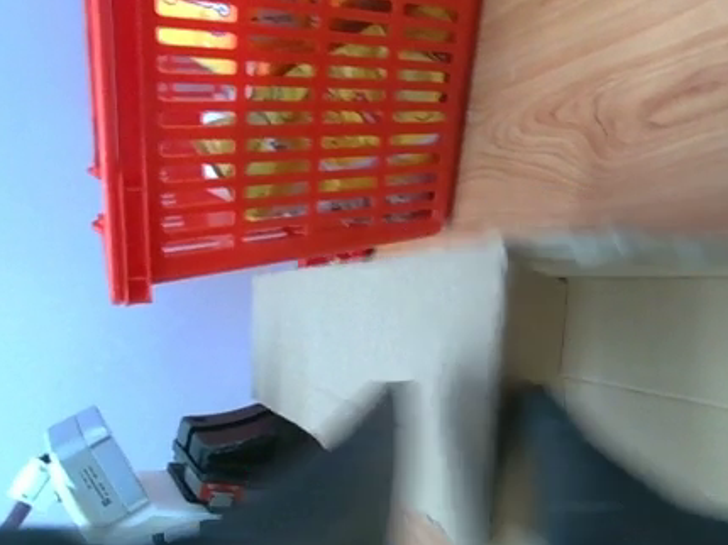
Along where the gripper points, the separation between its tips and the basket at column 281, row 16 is 320 millimeters.
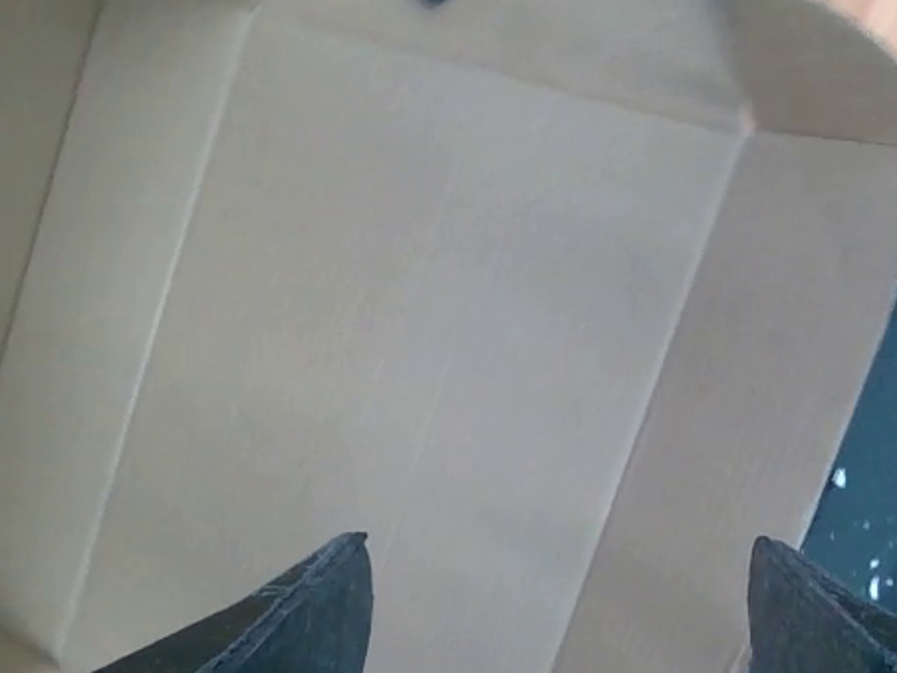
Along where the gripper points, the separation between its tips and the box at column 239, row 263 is 166 millimeters.
